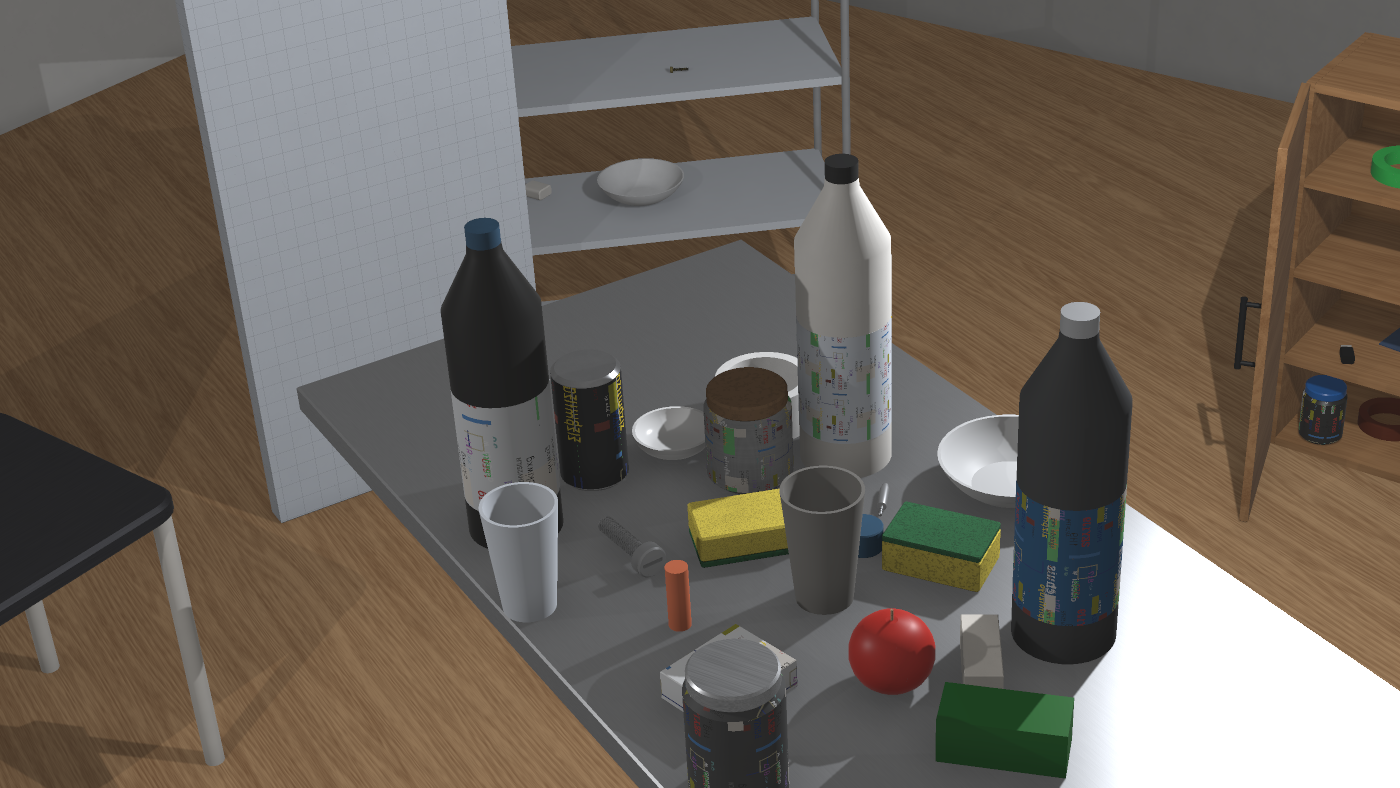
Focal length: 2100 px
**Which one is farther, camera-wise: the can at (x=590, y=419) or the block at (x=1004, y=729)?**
The can.

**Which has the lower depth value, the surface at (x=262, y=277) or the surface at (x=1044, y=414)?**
The surface at (x=1044, y=414).

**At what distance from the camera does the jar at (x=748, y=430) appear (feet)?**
6.3 ft.

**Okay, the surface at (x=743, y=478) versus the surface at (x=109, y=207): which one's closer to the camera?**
The surface at (x=743, y=478).

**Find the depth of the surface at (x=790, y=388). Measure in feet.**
6.9 ft.

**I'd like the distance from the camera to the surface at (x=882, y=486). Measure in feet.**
6.4 ft.

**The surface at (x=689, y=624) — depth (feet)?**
5.9 ft.

